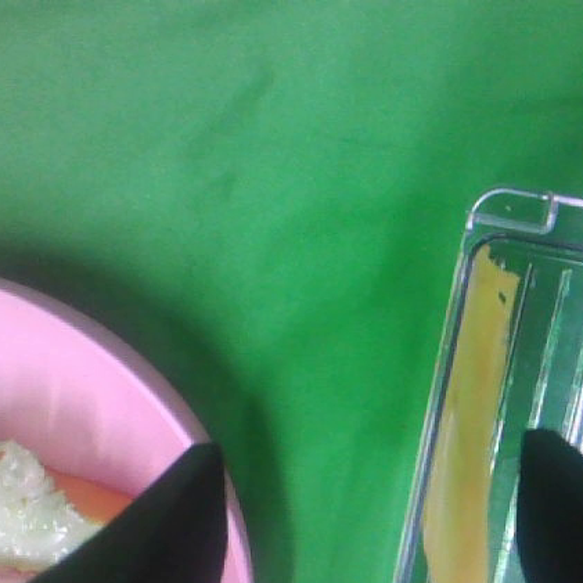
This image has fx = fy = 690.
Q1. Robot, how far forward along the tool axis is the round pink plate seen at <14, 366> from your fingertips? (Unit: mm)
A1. About 109 mm, forward only.

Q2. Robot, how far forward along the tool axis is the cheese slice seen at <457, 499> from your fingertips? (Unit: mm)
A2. About 27 mm, forward only.

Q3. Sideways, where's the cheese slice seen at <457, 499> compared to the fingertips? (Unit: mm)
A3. Close to 22 mm to the right.

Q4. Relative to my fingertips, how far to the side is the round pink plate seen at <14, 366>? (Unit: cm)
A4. My estimate is 11 cm to the left.

